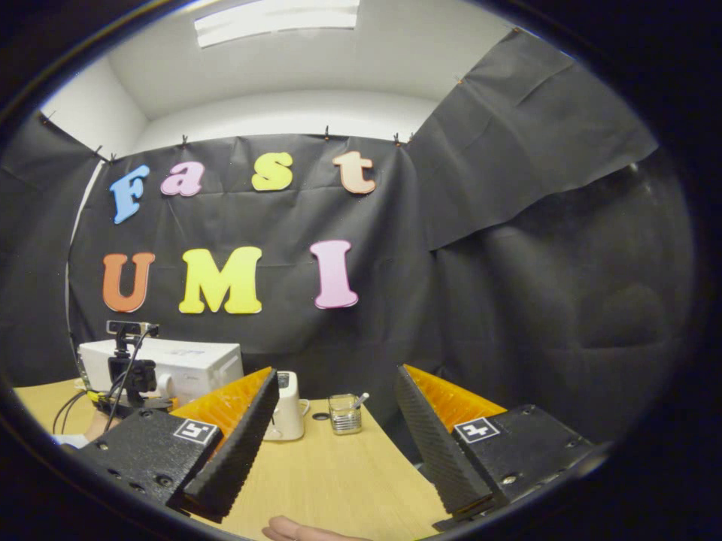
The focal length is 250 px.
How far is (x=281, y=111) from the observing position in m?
1.287

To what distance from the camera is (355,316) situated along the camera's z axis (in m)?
0.955

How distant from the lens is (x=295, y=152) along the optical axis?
3.648 ft

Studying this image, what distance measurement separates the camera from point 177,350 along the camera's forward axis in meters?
0.460

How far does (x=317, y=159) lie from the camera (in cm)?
113.3

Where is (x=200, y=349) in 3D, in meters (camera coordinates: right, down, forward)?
(-0.419, 0.241, 0.503)

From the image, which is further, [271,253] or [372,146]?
[372,146]

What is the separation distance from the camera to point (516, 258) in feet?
2.050

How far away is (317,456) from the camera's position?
0.375 metres

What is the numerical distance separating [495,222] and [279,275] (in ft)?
2.760

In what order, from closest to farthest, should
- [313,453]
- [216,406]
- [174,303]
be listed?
[216,406], [313,453], [174,303]

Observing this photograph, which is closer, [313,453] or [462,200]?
[313,453]

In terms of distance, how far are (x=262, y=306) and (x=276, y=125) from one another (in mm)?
1286

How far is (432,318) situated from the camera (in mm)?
992

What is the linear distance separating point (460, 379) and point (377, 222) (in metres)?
0.835

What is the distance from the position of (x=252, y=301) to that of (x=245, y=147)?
0.942 meters

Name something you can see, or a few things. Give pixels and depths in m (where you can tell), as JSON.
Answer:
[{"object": "small glass jar", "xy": [345, 412]}, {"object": "toaster", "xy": [288, 410], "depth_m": 0.444}]

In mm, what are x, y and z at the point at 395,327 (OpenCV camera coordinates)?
(147, 266, 974)
